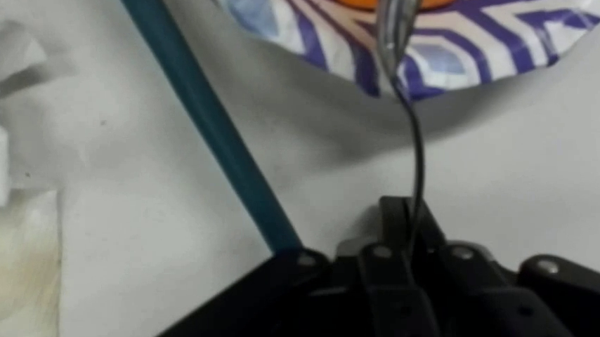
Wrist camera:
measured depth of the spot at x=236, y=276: 6.4in
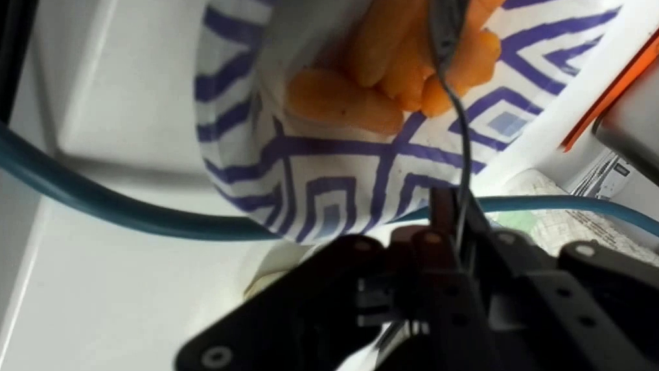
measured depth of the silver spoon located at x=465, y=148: 6.6in
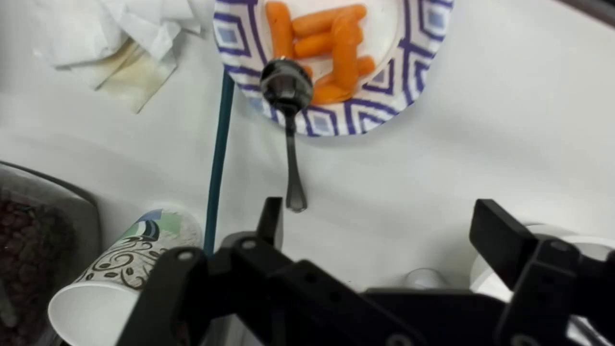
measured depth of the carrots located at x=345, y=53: 9.3in
